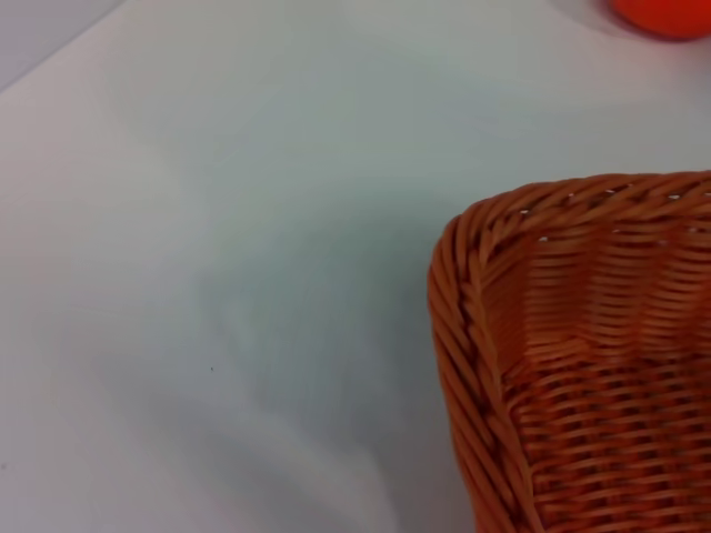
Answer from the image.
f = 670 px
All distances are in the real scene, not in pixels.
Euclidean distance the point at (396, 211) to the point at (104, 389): 15.7cm
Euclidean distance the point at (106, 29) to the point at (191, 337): 18.9cm
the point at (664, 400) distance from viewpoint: 29.1cm
